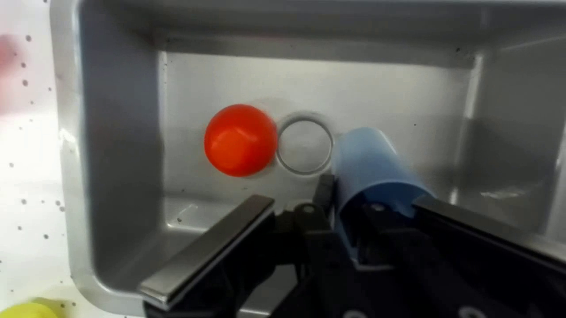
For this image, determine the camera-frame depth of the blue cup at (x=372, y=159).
Depth: 15.5 cm.
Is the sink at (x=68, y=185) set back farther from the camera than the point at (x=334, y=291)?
yes
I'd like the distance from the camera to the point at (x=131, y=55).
That's 19.6 cm.
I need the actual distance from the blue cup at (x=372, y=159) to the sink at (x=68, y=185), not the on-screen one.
Just about 15.8 cm.
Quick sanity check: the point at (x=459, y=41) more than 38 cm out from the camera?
no
